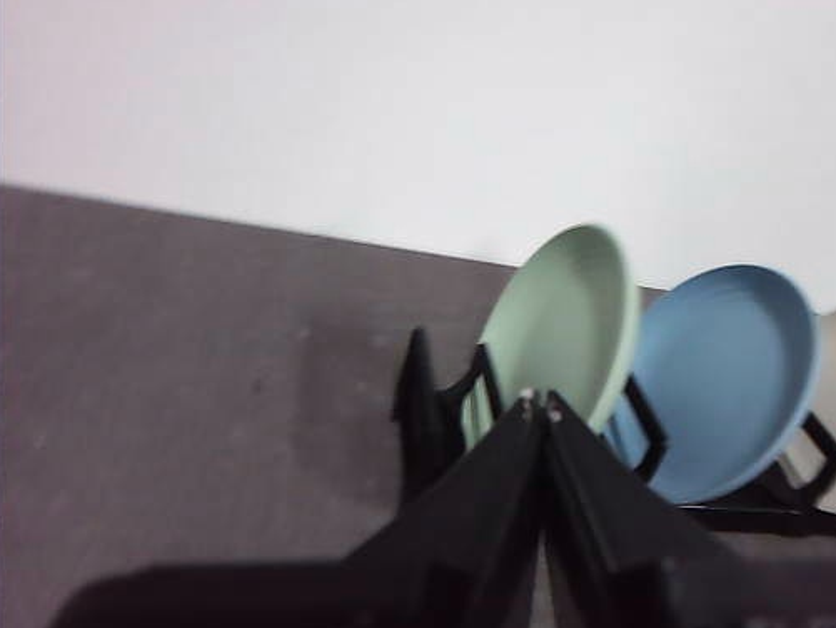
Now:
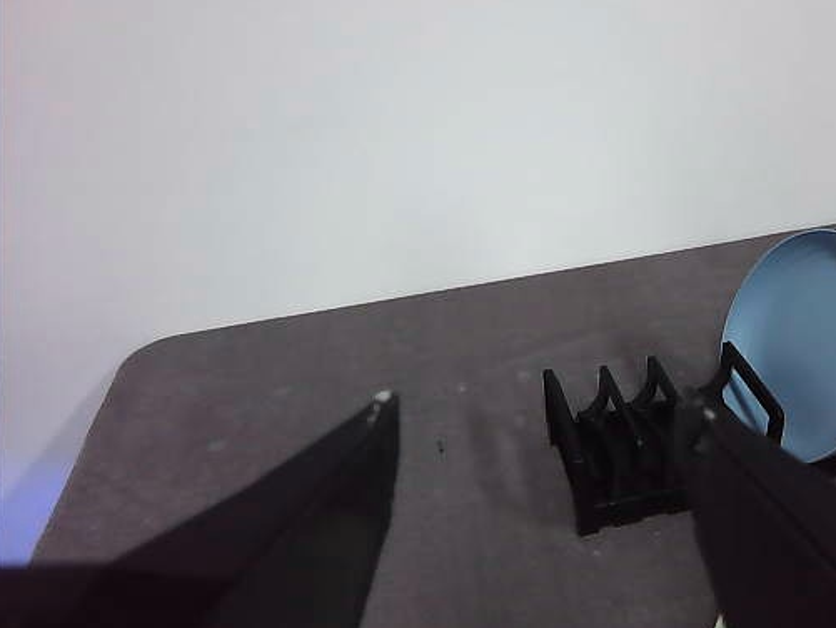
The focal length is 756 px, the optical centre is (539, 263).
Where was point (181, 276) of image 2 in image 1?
[4, 110]
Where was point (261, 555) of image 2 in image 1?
on the gripper
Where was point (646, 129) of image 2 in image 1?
[586, 139]
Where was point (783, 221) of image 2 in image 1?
hidden
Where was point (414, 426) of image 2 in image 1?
[233, 356]
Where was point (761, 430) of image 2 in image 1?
[630, 458]
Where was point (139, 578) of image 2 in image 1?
on the gripper
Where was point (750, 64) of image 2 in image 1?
[705, 111]
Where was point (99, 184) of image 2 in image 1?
out of view
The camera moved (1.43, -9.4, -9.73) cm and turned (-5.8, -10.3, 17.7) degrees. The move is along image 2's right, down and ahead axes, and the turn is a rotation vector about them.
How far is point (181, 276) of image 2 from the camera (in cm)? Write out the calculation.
In image 1: (4, 110)
Lens distortion: small
Corrected for the turn = (4, 110) rotated by (5.8, 10.3, -17.7) degrees = (150, 187)
Disparity in y = 187 - 276 = -89 px
Pixels from centre = 187 - 263 = -76 px
Depth = (focal length * move down - pixels from centre * move ahead) / disparity = (756 * (-9.4) - (-76) * (-9.73)) / (-89) = (-7106.4 - 739.48) / (-89) = -7845.88 / (-89) = 88.2 cm
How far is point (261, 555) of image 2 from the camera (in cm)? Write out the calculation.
In image 1: it moves with the camera, so can't triangulate
Depth by eye: about 8.1 cm
